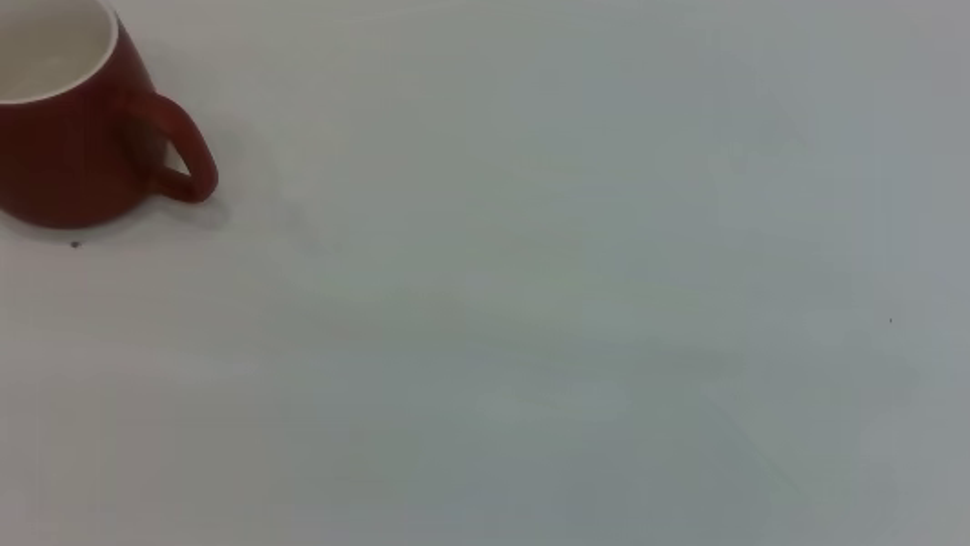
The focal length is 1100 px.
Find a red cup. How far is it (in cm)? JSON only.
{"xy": [86, 126], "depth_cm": 49.1}
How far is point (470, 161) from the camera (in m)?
0.596
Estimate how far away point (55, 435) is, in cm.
49.9
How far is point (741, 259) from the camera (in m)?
0.580
